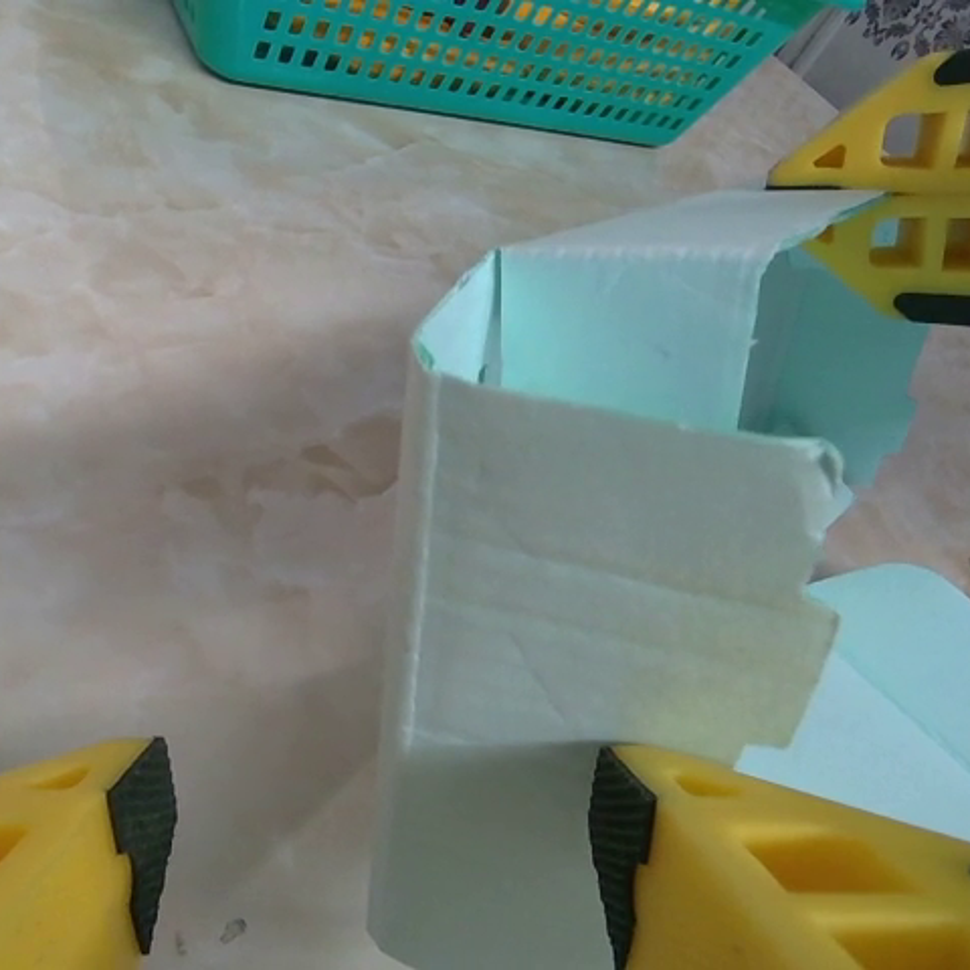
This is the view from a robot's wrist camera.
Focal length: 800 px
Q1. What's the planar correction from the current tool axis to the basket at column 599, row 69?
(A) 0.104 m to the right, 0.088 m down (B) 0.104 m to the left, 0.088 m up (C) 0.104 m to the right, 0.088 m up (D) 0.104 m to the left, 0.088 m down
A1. (C)

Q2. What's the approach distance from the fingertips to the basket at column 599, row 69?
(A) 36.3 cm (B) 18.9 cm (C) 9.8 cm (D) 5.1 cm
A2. (A)

